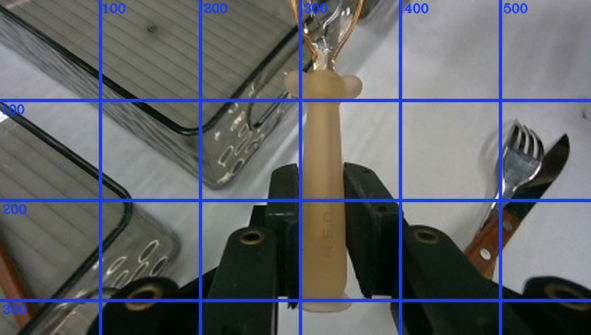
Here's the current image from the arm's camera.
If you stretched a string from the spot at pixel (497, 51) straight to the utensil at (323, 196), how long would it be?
27 centimeters.
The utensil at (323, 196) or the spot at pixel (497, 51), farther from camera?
The spot at pixel (497, 51).
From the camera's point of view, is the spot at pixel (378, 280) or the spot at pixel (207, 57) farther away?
The spot at pixel (207, 57).
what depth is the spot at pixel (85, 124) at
20 centimeters.
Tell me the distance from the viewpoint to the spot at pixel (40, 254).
17 centimeters.
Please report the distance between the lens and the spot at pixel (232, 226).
19 centimeters.
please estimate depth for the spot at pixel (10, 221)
17 centimeters.
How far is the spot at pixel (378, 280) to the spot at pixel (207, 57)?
21 centimeters.
